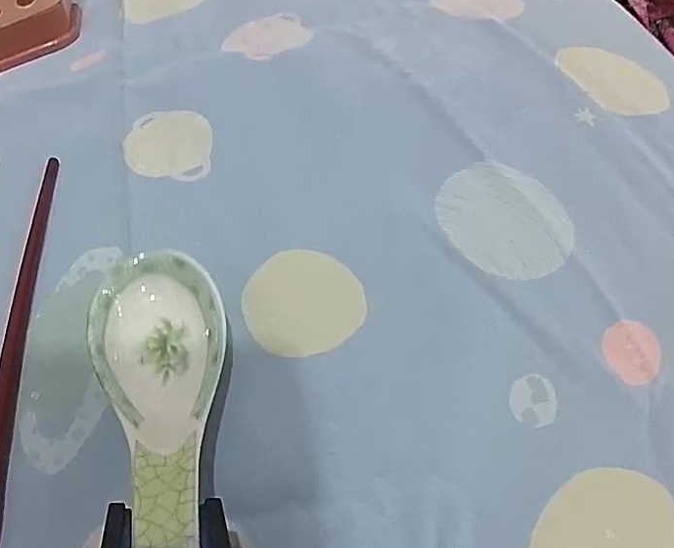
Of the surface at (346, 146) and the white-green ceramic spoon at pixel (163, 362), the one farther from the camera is the surface at (346, 146).
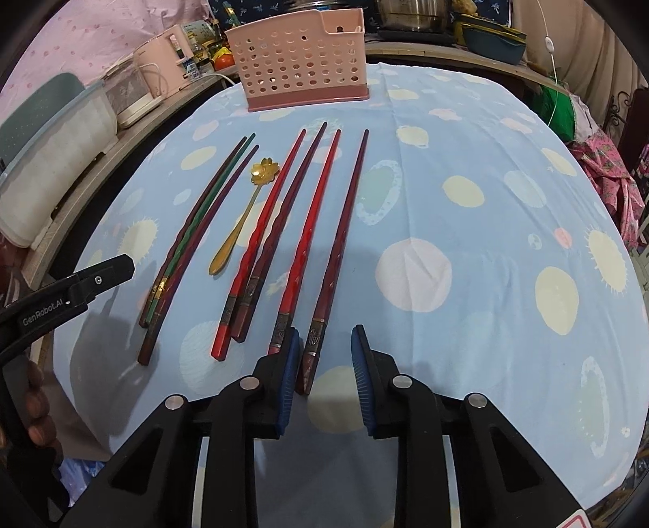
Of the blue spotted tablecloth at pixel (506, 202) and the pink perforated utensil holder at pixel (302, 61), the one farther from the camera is the pink perforated utensil holder.
